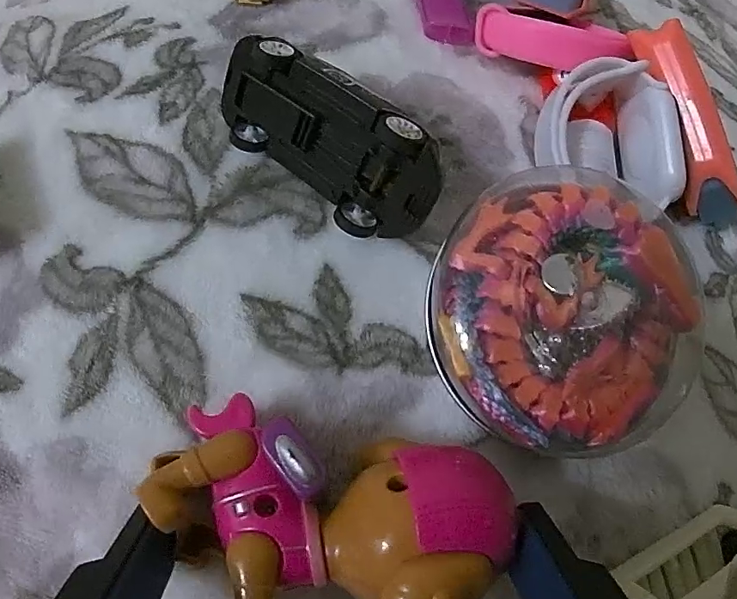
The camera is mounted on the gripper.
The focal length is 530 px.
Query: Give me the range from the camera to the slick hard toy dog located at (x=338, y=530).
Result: Roughly 92 mm.
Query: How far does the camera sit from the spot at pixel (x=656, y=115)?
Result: Close to 139 mm.
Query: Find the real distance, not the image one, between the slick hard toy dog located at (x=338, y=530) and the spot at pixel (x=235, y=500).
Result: Estimated: 21 mm.
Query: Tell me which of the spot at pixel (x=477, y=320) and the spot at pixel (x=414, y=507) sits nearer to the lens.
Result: The spot at pixel (x=414, y=507) is nearer the lens.
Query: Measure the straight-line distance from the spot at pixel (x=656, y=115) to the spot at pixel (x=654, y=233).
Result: Approximately 52 mm.
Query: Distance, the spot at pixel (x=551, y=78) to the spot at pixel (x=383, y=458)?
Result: About 144 mm, straight-line.
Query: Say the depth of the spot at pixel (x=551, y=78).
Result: Roughly 171 mm.
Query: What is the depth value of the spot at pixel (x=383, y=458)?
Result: Looks like 111 mm.
